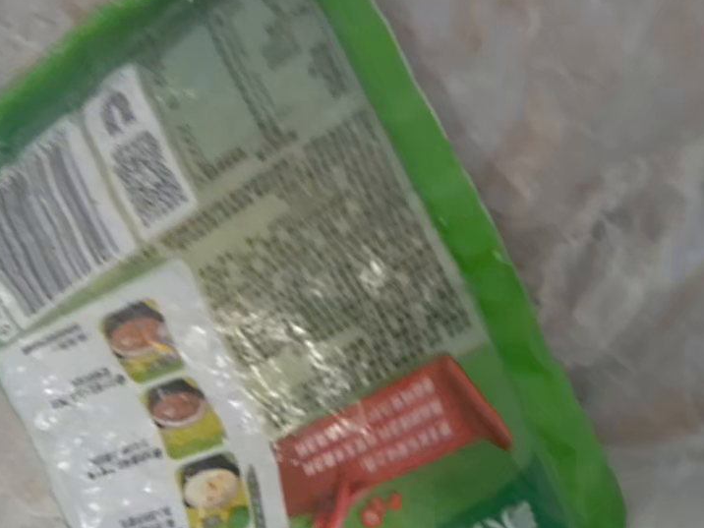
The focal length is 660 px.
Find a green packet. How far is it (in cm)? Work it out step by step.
Position in the image: (201, 231)
Endpoints: (46, 466), (500, 242)
Apparent size = sqrt((500 - 46)^2 + (466 - 242)^2) = 506 px
Actual size ≈ 10.9 cm
Distance from the camera = focal length * actual size / apparent size = 660 * 10.9 / 506 = 14.2 cm
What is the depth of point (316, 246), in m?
0.126
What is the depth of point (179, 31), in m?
0.126
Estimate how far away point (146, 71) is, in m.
0.128
